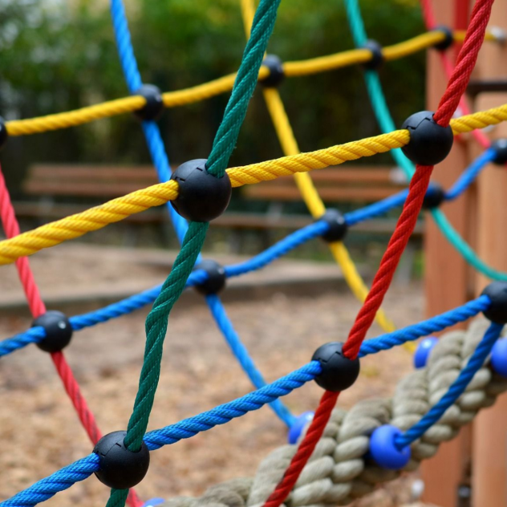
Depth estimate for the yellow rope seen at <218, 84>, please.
174.3 centimeters
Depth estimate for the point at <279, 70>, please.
179.9 centimeters
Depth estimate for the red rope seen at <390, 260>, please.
107.2 centimeters
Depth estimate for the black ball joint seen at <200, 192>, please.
94.5 centimeters
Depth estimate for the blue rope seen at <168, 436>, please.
103.2 centimeters
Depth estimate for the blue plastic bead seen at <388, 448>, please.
122.9 centimeters
